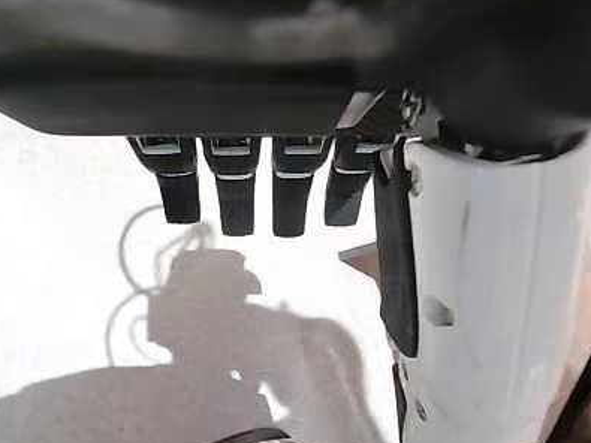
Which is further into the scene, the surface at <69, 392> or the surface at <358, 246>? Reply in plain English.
The more distant is the surface at <358, 246>.
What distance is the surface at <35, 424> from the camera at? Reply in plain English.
Close to 46.5cm.
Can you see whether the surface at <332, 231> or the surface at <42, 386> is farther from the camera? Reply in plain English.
The surface at <332, 231>, I'd say.
